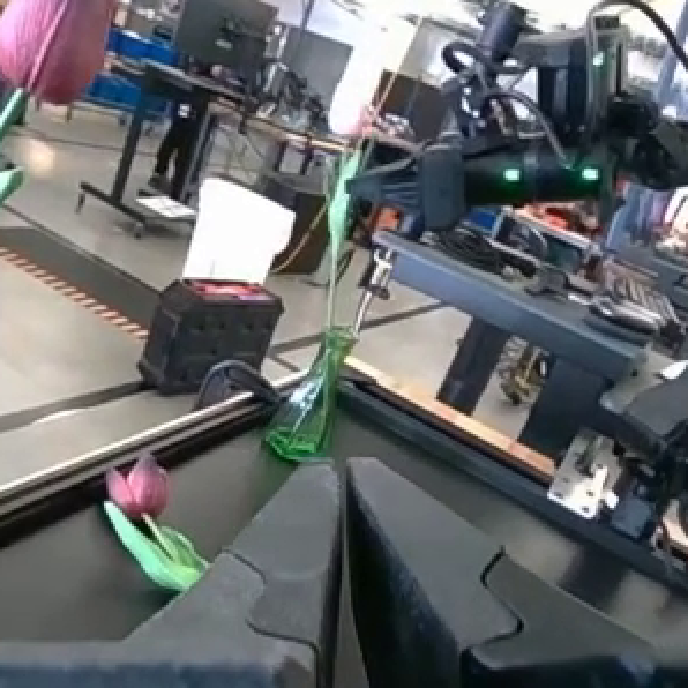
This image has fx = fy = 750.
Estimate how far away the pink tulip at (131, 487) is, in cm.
52.5
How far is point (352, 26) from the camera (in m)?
5.274
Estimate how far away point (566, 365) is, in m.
1.152
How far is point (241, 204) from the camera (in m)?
3.211
